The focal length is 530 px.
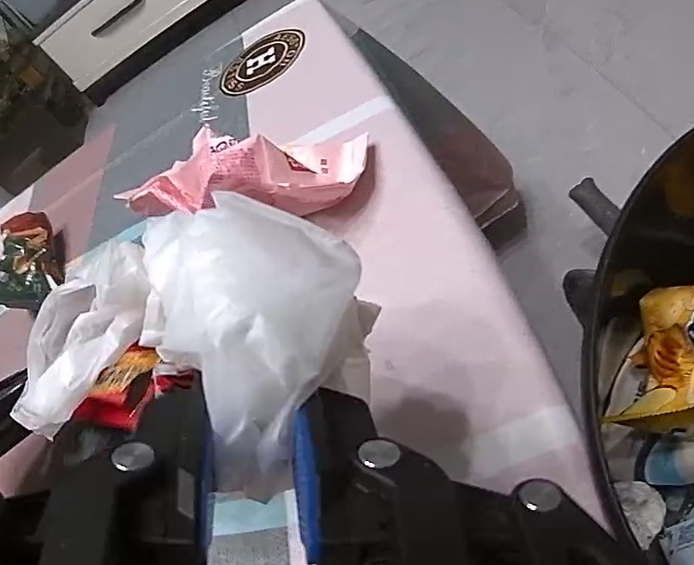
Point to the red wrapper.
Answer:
[120, 393]

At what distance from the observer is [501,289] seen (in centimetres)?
21.3

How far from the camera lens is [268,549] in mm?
192

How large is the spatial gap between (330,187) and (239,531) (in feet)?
0.543

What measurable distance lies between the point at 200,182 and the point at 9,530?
0.650 ft

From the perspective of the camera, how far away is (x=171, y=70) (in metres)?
1.602

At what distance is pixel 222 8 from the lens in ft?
5.404

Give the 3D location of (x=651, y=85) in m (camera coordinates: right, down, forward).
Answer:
(0.517, -0.299, 0.725)

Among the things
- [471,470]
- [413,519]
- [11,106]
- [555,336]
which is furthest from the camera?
[11,106]

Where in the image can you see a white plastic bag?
(249, 307)

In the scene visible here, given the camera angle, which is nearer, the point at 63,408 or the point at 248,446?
the point at 248,446

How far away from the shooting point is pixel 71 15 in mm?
1456

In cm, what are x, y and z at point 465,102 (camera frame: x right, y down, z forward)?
(22.1, -31.6, 90.1)

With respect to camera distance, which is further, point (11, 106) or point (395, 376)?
point (11, 106)

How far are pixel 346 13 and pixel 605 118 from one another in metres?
0.815

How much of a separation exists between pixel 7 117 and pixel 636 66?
77.70 inches

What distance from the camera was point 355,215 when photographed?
268 millimetres

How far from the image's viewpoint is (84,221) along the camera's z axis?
39.9cm

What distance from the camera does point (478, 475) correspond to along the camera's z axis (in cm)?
17.7
